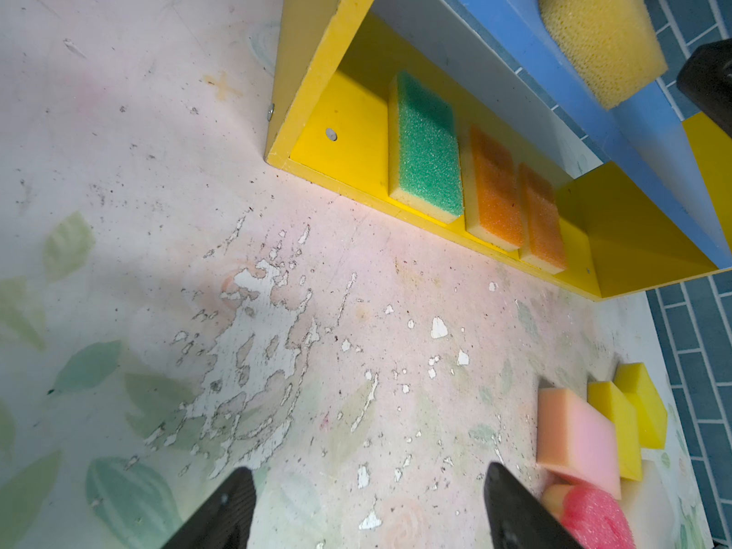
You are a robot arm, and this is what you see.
From this vantage point, how far off is point 485,165?
Answer: About 32.1 cm.
From this vantage point, how far off is point 460,438?
Answer: About 24.1 cm.
From this vantage point, how far off is point 664,474?
Answer: About 44.6 cm.
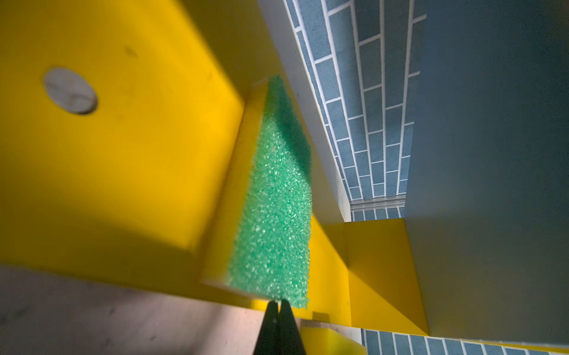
From this vantage point, how far off is point 151,122?
Answer: About 6.4 cm.
From this vantage point, how far off is point 196,190?
Answer: About 7.5 cm.
From this vantage point, how far off is point 180,221?
Answer: About 6.7 cm.
